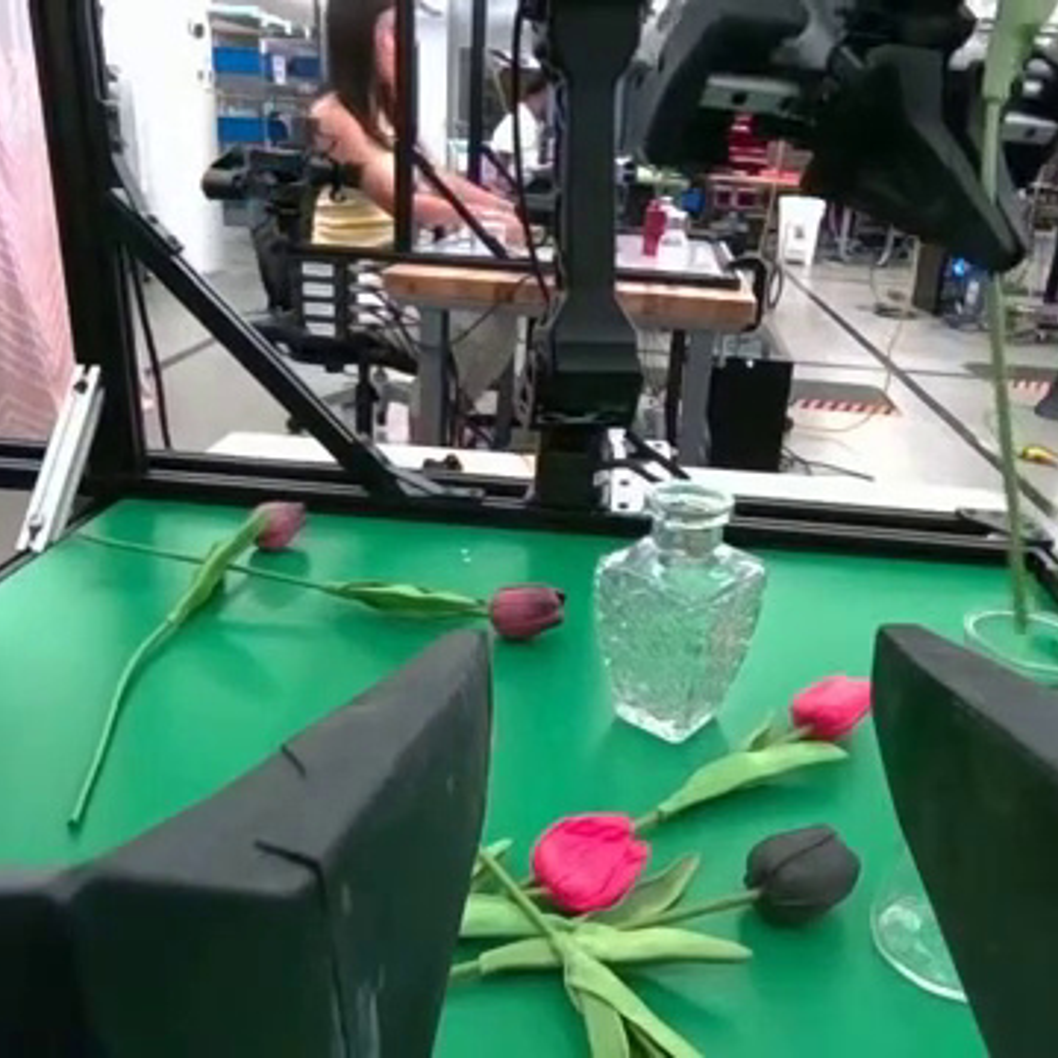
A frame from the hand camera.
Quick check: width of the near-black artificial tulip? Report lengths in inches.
1.6 in.

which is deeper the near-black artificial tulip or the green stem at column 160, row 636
The green stem.

